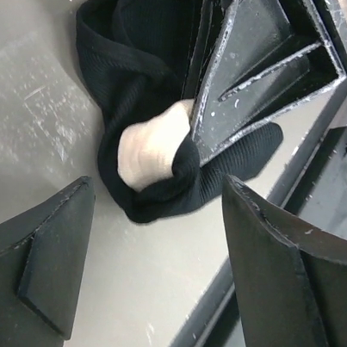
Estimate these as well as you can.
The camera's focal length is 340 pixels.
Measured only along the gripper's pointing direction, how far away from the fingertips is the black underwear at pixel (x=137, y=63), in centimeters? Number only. 6
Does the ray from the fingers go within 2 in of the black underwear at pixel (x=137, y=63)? Yes.
